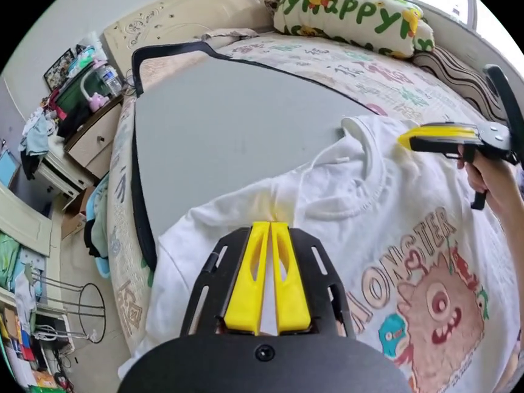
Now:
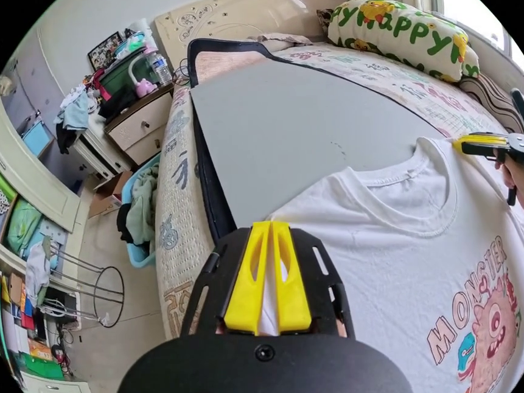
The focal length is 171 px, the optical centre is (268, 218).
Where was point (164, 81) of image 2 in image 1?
[115, 92]
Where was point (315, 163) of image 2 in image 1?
[216, 163]
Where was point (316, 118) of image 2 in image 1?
[230, 117]
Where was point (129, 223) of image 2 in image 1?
[94, 238]
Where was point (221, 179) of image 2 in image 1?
[144, 190]
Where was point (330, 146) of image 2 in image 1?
[234, 144]
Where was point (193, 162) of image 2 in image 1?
[130, 176]
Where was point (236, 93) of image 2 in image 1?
[170, 101]
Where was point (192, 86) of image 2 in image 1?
[137, 96]
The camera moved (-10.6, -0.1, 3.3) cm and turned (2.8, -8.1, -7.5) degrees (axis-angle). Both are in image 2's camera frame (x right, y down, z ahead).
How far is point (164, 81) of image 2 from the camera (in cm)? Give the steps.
In image 1: (115, 92)
Lens distortion: too large to triangulate
Estimated depth: about 83.5 cm
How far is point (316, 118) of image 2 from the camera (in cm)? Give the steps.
In image 1: (230, 117)
Lens distortion: too large to triangulate
Estimated depth: about 31.0 cm
